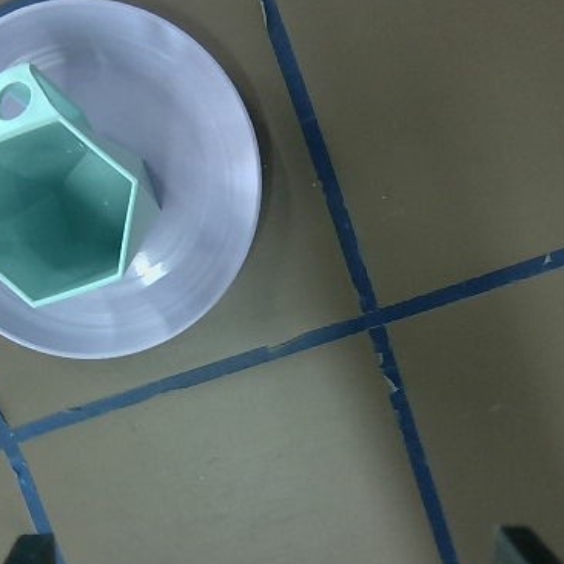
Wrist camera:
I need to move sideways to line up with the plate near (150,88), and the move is 51 millimetres to the left.
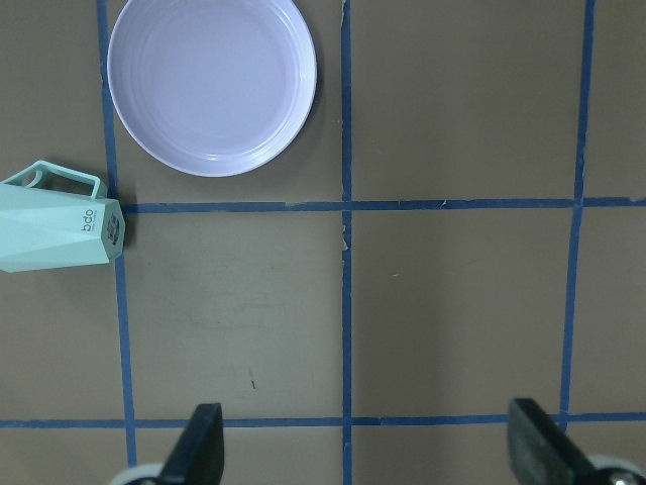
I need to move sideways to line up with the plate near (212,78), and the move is 128 millimetres to the left.
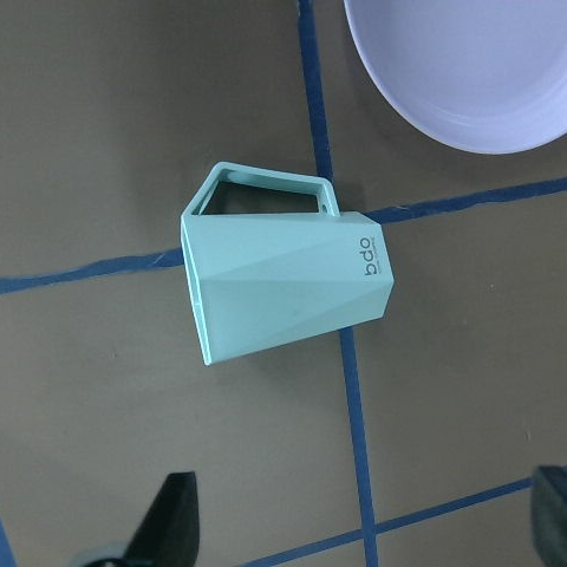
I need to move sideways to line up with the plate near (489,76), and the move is 94 millimetres to the right.
